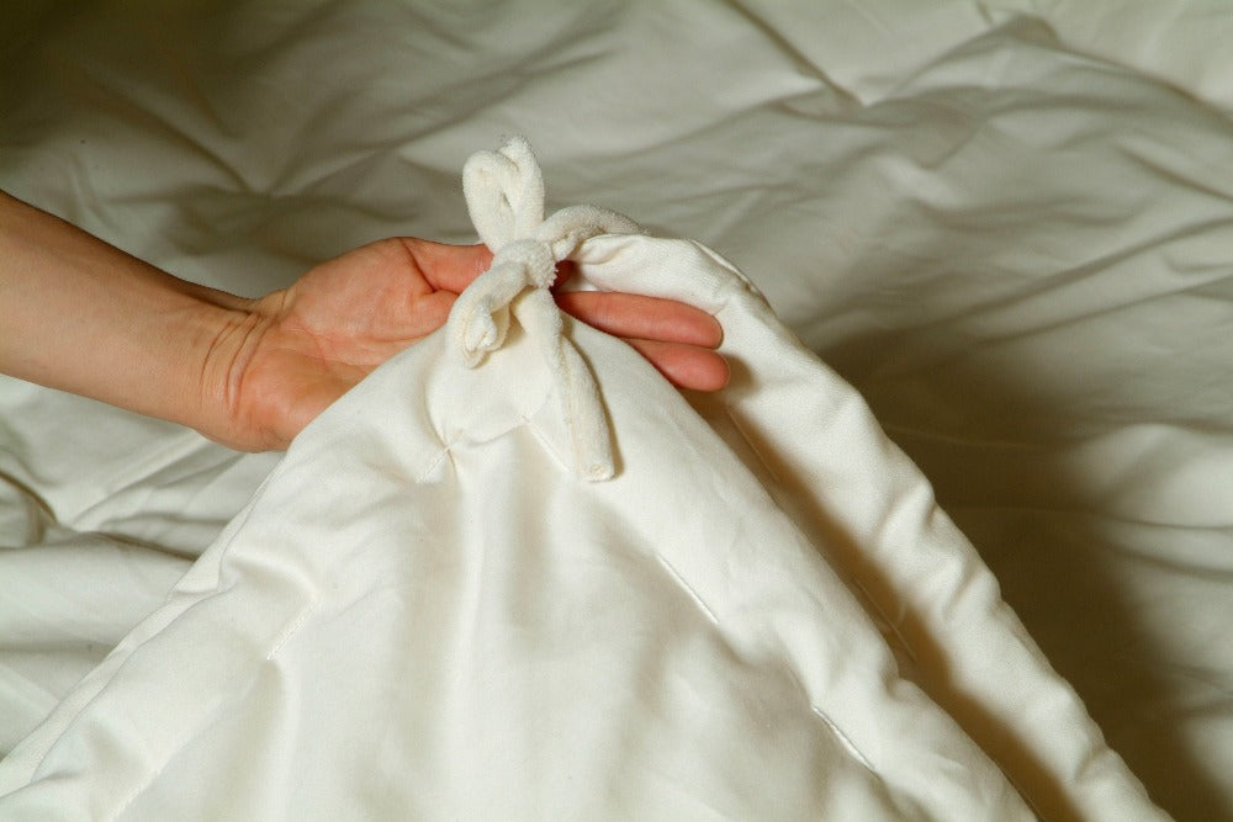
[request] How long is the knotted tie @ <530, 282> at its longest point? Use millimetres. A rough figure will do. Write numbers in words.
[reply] one hundred fifteen millimetres
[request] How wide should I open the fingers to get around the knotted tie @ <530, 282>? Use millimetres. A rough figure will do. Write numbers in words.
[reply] sixty-nine millimetres
